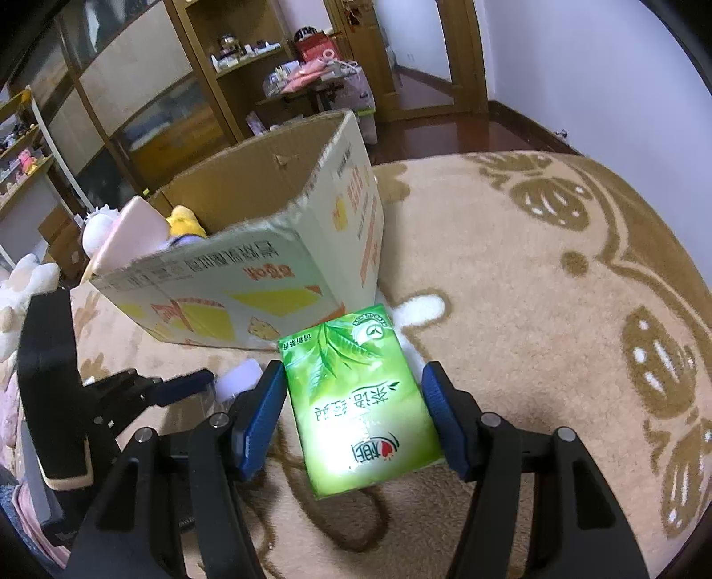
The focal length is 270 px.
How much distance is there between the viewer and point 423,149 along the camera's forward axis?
1276 mm

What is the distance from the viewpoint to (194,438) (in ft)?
0.203

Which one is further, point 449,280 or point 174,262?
point 449,280

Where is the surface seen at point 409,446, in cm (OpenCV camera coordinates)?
(1.9, 5.3, 8.5)

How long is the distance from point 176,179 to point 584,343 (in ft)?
1.275

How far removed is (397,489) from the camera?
4.69 inches

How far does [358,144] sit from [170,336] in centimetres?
23.4

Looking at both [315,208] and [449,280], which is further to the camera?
[449,280]

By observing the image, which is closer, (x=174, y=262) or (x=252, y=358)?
(x=174, y=262)

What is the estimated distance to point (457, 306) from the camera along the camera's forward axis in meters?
0.174

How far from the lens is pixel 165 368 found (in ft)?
0.718

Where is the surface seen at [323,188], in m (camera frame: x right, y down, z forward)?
(-0.014, -0.047, 0.113)

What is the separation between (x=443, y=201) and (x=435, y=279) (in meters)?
0.095

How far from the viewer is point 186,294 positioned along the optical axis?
14.7 cm

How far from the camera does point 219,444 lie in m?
0.064

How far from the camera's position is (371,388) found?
10.0 centimetres

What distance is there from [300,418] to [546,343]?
0.475ft
